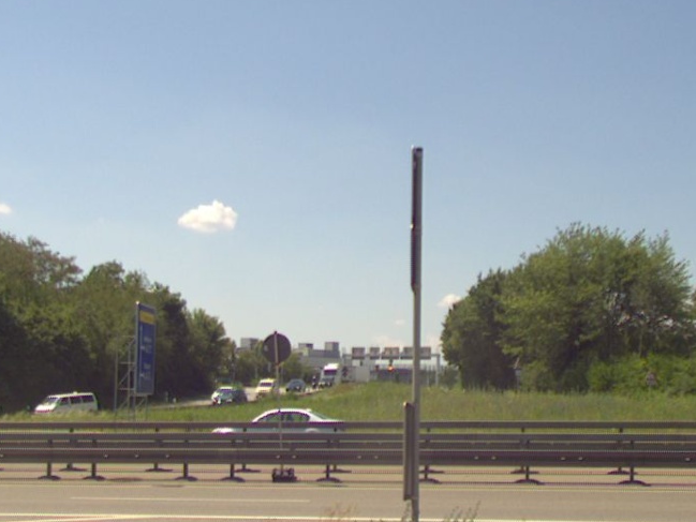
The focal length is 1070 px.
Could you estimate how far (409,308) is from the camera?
8.45m

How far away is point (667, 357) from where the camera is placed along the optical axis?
80.7 metres

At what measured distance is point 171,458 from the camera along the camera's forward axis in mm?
21548

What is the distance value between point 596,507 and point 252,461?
820 centimetres

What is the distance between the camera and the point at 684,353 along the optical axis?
3191 inches

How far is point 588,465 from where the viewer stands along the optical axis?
20.6 metres

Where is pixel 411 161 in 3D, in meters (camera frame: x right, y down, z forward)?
(0.47, -0.73, 8.43)

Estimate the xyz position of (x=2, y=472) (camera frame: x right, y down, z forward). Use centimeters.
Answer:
(-776, 459, 2323)

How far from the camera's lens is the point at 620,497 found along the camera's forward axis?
1743 centimetres

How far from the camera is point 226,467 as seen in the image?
70.5 ft

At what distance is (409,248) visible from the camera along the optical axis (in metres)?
8.48

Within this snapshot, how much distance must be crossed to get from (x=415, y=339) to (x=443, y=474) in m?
14.5

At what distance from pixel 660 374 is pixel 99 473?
208ft

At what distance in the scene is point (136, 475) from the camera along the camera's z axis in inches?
882

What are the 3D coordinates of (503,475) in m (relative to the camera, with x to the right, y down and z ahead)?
(3.20, 4.34, 22.08)
